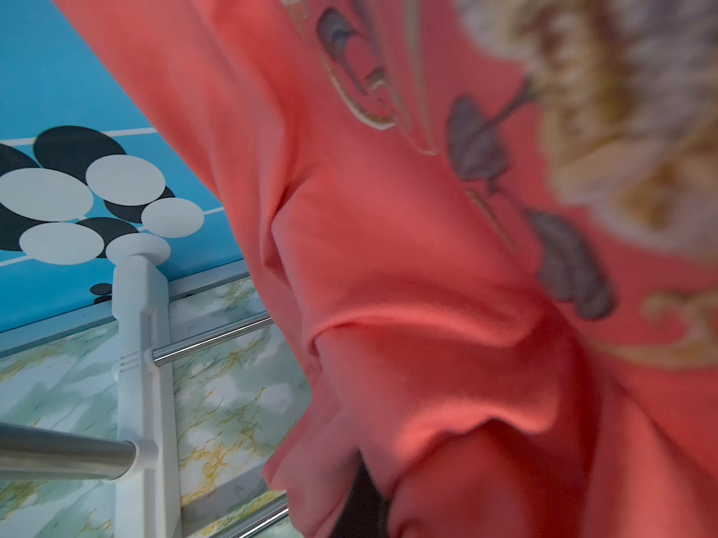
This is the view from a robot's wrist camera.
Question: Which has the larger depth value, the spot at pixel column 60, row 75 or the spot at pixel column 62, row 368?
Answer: In this photo, of the spot at pixel column 60, row 75 and the spot at pixel column 62, row 368, the more distant one is the spot at pixel column 62, row 368.

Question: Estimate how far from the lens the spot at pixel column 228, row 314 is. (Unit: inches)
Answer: Judging by eye, the spot at pixel column 228, row 314 is 14.4 inches from the camera.

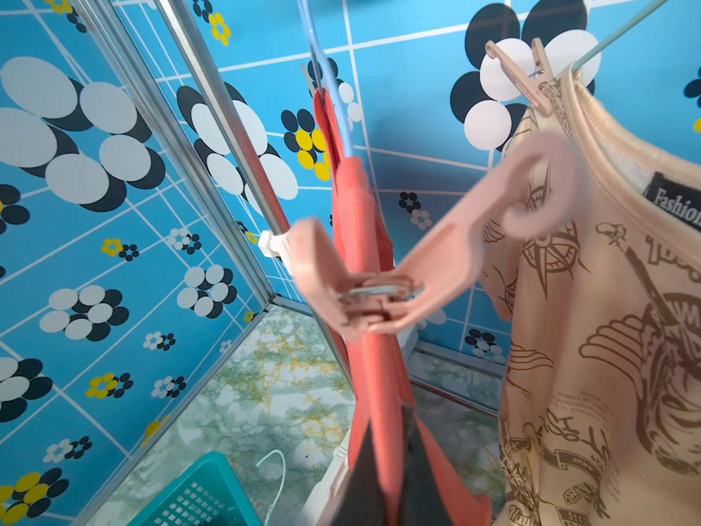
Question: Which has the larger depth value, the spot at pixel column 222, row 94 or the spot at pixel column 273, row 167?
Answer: In this photo, of the spot at pixel column 222, row 94 and the spot at pixel column 273, row 167, the more distant one is the spot at pixel column 273, row 167.

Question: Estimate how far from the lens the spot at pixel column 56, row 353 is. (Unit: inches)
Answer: Judging by eye, the spot at pixel column 56, row 353 is 22.8 inches from the camera.

